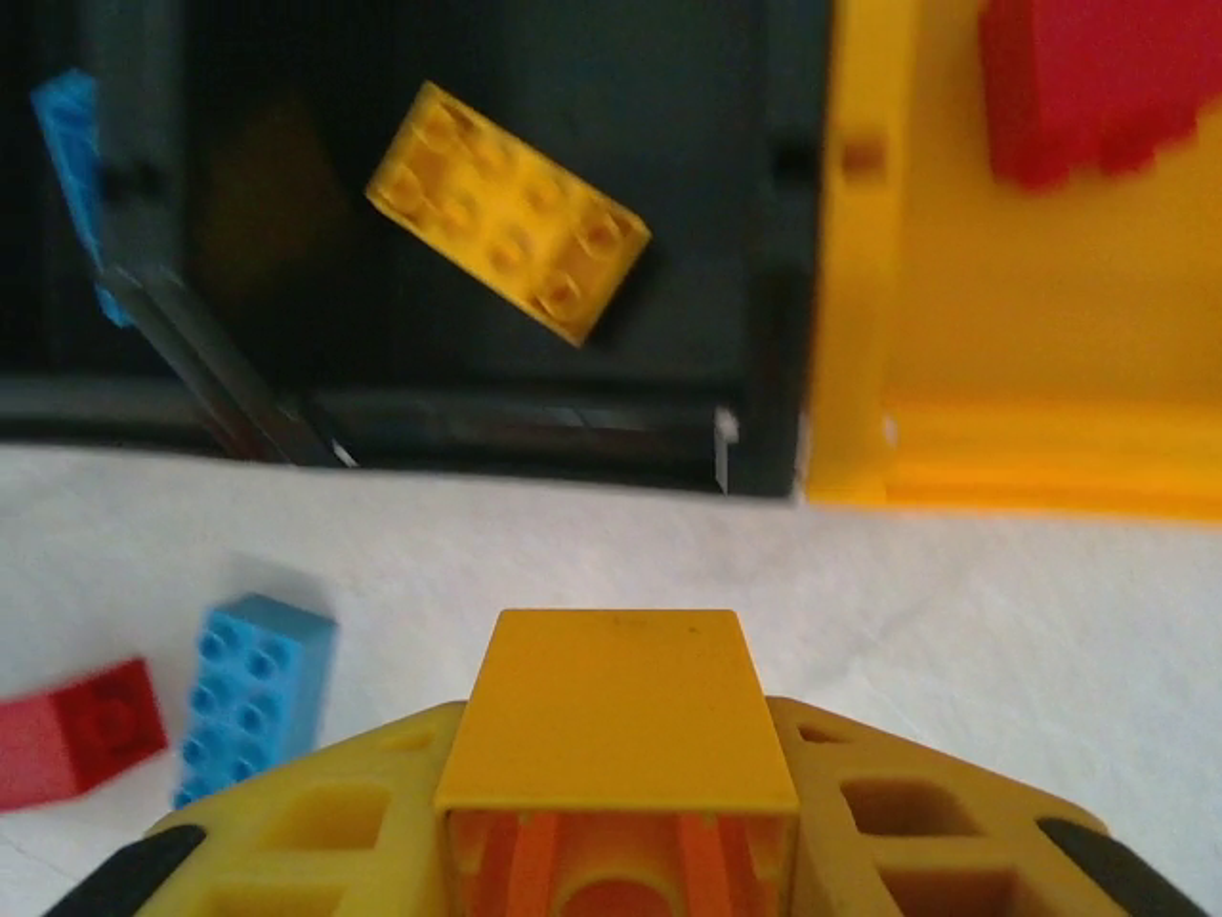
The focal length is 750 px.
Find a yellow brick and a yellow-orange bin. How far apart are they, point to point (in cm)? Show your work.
Yellow brick: pixel (506, 213), depth ~ 17.5 cm
Yellow-orange bin: pixel (955, 344), depth ~ 17.5 cm
Difference across the image ~ 10.9 cm
Depth difference = 17.5 - 17.5 = 0.0 cm
Total distance = sqrt(difference across the image**2 + depth difference**2) = sqrt(10.9**2 + 0.0**2) = 10.9 cm
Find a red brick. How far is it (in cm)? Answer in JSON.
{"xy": [1098, 85], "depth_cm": 13.5}
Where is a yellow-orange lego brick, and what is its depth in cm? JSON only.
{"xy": [615, 696], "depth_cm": 7.7}
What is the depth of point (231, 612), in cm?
21.1
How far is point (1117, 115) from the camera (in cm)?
13.5
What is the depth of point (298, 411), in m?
0.164
